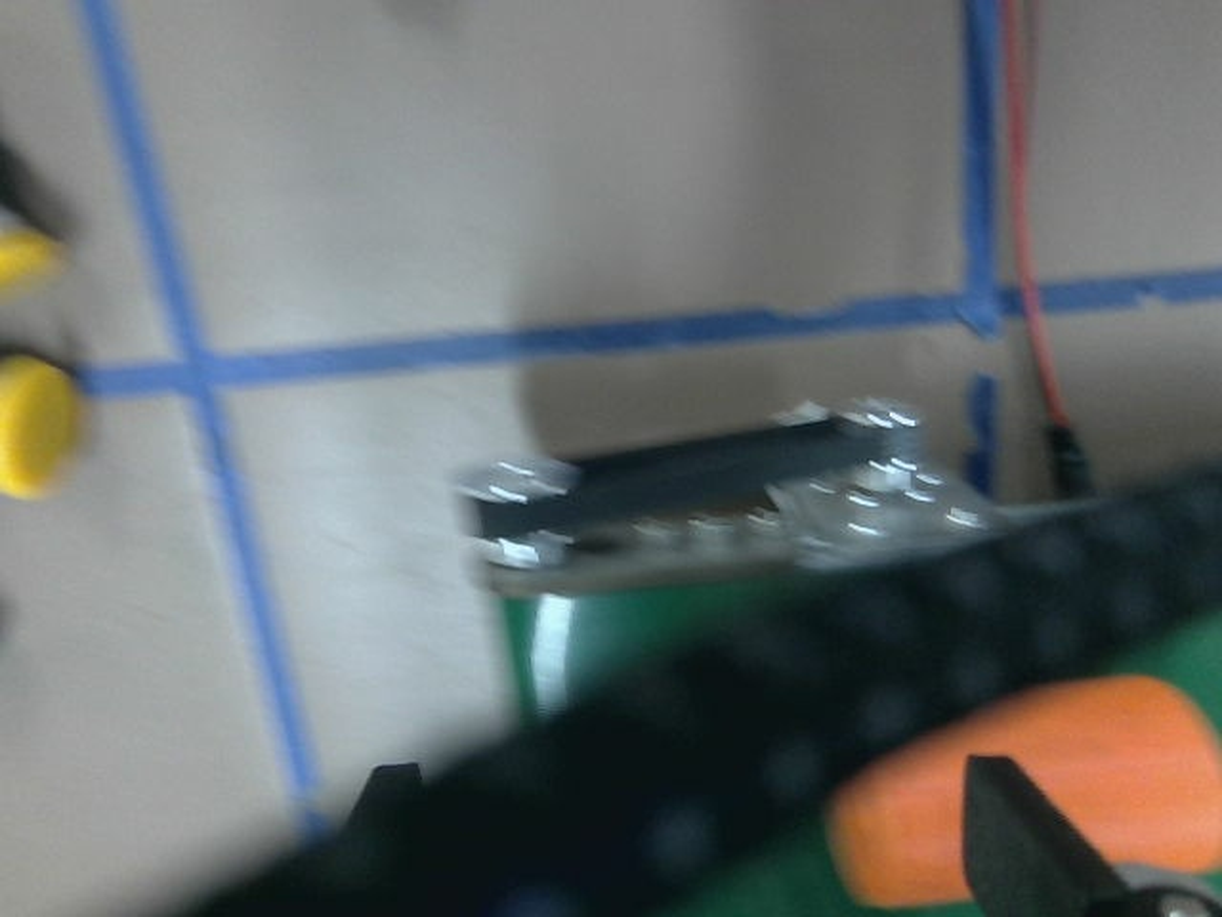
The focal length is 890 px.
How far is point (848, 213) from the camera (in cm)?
26.2
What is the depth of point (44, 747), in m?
0.310
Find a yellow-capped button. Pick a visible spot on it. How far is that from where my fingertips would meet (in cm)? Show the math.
Where the fingertips would meet: at (684, 779), depth ≈ 16.0 cm
Yellow-capped button: at (41, 400), depth ≈ 25.3 cm
Forward = object depth - fingertip depth = 25.3 - 16.0 = 9.3 cm
Right of the fingertips ≈ -17.7 cm
Down from the fingertips ≈ -7.5 cm
Straight-line distance = √(forward² + right² + down²) = √(9.3² + (-17.7)² + (-7.5)²) = 21.4 cm
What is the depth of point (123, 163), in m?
0.253
